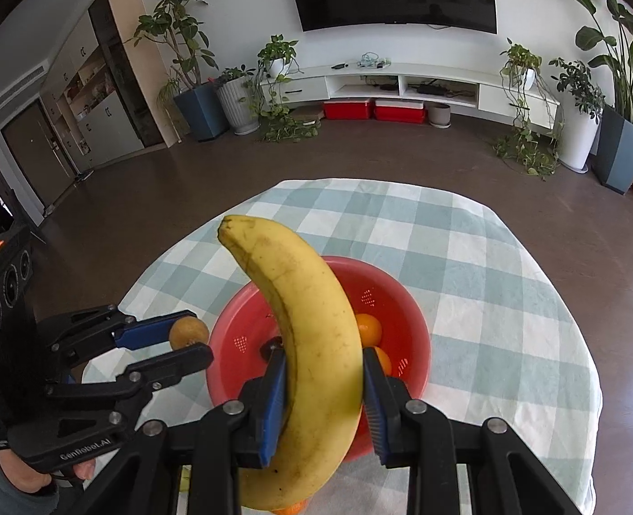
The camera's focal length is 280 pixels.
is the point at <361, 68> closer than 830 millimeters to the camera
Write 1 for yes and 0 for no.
0
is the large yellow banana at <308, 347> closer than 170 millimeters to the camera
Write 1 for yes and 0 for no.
1
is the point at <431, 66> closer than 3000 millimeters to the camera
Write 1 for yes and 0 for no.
1
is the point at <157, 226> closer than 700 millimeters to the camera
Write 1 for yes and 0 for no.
0
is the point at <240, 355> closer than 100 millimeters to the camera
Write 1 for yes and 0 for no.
0
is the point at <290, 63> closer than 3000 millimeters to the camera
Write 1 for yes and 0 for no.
1
